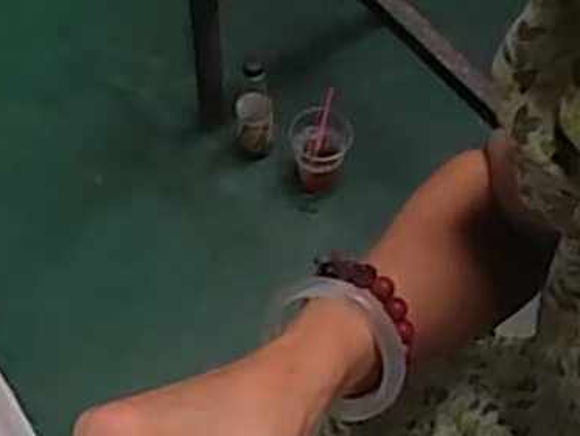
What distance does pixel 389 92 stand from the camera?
1.51 m

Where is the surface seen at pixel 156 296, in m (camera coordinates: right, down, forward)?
(-0.196, 0.115, 1.409)

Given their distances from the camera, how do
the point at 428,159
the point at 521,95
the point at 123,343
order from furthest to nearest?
the point at 428,159
the point at 123,343
the point at 521,95

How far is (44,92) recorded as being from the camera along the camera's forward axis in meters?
1.60

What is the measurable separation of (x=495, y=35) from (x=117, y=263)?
84.1 centimetres

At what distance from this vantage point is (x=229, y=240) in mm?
1459

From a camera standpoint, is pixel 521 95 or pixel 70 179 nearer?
pixel 521 95

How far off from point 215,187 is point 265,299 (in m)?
0.19

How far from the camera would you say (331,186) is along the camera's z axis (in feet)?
4.86

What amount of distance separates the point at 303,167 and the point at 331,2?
10.41 inches

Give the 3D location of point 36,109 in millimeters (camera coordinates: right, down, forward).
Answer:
(-427, -182, 1600)

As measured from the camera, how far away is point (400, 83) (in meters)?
1.52

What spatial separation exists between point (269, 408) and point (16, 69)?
1.37 meters

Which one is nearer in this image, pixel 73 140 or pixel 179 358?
pixel 179 358

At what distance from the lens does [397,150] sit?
59.16 inches

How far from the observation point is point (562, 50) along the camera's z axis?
331 millimetres

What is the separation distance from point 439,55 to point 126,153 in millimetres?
541

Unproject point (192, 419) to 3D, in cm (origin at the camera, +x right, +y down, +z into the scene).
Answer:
(-3.3, 6.8, 32.4)

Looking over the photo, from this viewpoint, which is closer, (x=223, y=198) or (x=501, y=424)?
(x=501, y=424)

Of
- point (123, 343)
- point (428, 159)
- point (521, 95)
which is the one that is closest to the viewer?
point (521, 95)

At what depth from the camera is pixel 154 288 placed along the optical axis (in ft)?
4.64

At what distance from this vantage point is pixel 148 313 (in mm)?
1394

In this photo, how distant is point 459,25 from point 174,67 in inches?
21.12
